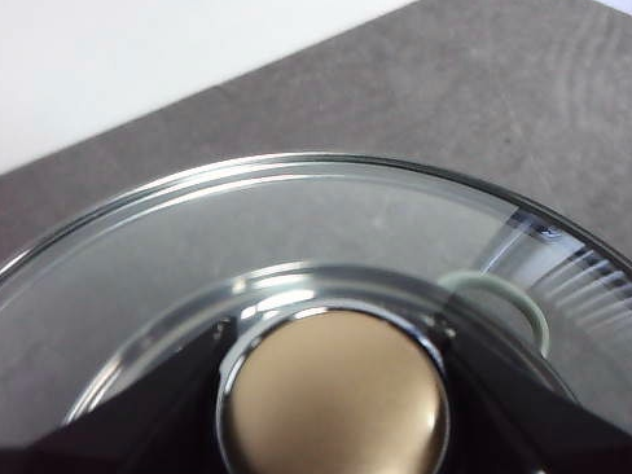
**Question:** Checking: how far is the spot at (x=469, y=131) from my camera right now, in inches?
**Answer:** Roughly 25.4 in.

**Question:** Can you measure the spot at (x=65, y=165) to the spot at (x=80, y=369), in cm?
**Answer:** Roughly 48.5 cm in a straight line.

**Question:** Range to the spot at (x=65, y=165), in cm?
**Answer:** The spot at (x=65, y=165) sits about 61.1 cm away.

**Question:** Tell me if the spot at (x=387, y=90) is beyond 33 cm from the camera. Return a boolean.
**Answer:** true

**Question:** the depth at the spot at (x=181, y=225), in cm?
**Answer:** About 18.9 cm.

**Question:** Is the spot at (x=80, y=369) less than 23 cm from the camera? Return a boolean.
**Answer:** true

